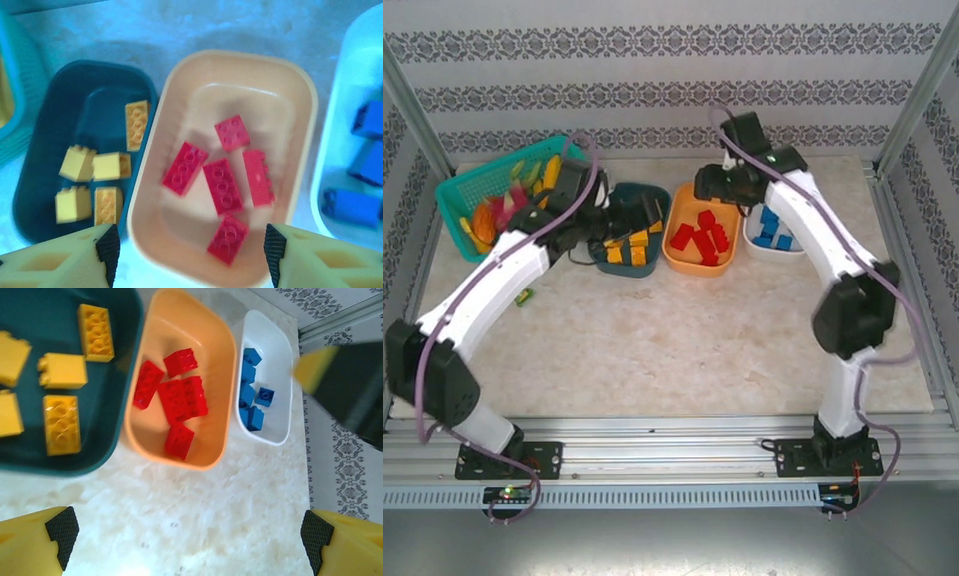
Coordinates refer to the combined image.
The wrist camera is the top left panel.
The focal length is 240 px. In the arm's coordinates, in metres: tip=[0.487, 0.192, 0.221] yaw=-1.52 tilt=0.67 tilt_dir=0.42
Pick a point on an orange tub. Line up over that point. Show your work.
Orange tub: pixel (299, 119)
Where the gripper would land: (236, 203)
Gap right in the picture ~ 0.074 m
Gap up in the picture ~ 0.093 m
Picture right, in the arm's axes = (cos(yaw), sin(yaw)) = (cos(-1.52), sin(-1.52)) = (0.051, -0.999)
Picture up, in the arm's axes = (-sin(yaw), cos(yaw)) = (0.999, 0.051)
Move = gap right * picture right + gap up * picture up = 0.074 * (0.051, -0.999) + 0.093 * (0.999, 0.051) = (0.097, -0.069) m
Target = tip + move = (0.487, 0.192) + (0.097, -0.069) = (0.584, 0.123) m
Distance to move = sqrt(0.097**2 + (-0.069)**2) = 0.119 m
Lined up to begin with (within 0.02 m)? 0.119 >= 0.02, so no
